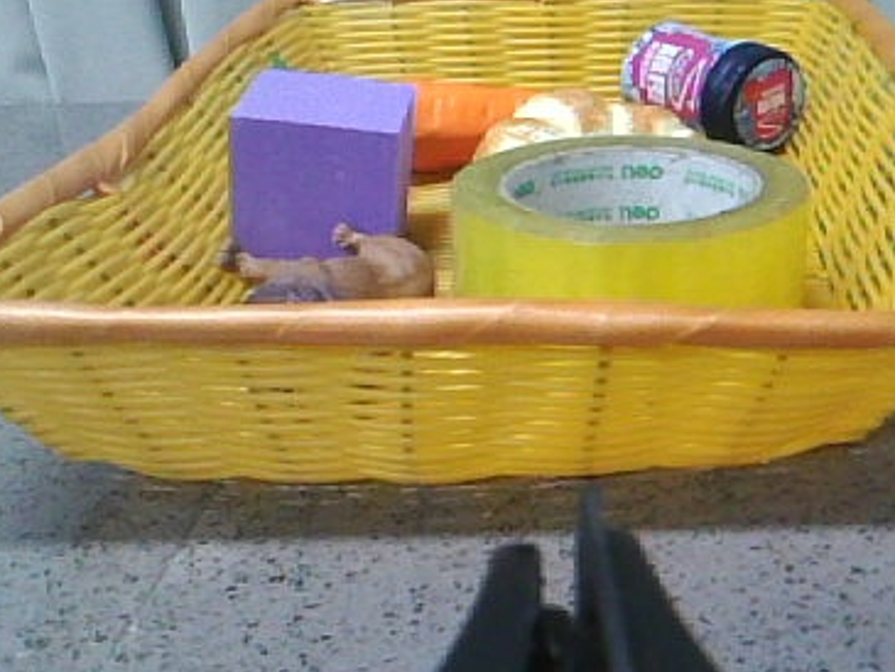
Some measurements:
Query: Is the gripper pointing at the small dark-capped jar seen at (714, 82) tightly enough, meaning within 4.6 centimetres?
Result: No.
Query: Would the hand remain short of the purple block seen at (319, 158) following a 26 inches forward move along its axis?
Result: No.
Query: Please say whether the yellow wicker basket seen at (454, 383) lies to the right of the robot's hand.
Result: No.
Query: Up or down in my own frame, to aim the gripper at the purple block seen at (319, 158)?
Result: down
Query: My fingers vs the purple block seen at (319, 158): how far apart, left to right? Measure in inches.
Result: 3.4 to the left
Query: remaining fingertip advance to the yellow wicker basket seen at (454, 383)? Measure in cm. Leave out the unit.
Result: 16.6
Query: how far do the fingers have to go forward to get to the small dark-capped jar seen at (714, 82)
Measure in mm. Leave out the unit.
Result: 427
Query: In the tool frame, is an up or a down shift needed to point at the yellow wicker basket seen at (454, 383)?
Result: down
